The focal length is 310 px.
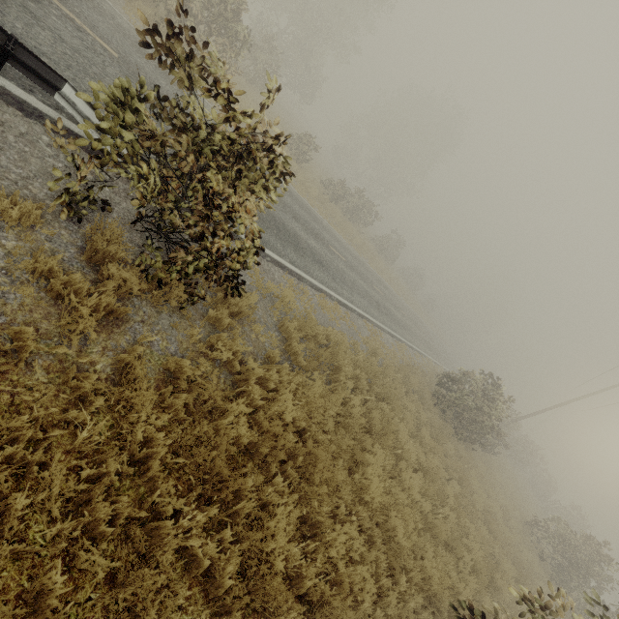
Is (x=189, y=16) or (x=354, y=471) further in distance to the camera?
(x=189, y=16)

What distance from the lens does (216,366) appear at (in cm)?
479

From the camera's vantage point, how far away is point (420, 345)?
23359mm

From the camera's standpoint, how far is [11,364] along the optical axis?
2.75 m

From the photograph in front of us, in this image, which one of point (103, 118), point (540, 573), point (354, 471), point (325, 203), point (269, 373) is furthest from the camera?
point (325, 203)

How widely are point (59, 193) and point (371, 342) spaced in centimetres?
1068

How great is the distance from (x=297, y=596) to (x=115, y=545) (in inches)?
99.8

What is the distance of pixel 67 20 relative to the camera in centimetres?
593

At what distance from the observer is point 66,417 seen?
2877 millimetres

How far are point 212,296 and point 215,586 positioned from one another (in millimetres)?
3960

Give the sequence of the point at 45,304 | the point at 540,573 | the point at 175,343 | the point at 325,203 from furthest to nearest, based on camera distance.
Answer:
the point at 325,203 → the point at 540,573 → the point at 175,343 → the point at 45,304

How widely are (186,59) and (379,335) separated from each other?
13155mm

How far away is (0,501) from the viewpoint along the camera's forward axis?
2297mm

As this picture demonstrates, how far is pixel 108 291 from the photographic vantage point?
3.56 metres

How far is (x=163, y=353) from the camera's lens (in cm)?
409

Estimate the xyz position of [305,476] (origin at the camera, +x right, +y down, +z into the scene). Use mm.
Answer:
(-68, 2613, 4848)

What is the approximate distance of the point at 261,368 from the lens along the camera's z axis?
16.8 feet

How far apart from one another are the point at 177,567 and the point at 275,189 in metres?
4.54

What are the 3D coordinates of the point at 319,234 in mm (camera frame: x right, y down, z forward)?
(476, -3510, 14492)

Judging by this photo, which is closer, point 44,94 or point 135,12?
point 44,94

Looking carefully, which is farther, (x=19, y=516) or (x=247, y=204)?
(x=247, y=204)

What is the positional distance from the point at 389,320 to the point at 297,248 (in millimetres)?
9364

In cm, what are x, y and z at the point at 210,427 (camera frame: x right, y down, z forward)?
(-121, 145, 379)
